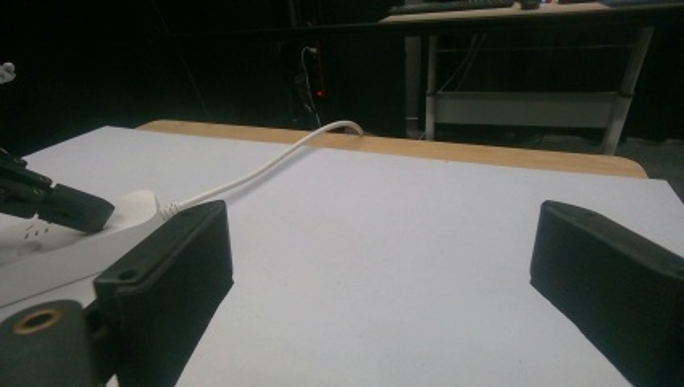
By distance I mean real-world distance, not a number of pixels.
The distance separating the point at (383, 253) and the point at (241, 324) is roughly 4 inches.
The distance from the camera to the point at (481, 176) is 14 inches.
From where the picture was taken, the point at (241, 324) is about 9 inches away.
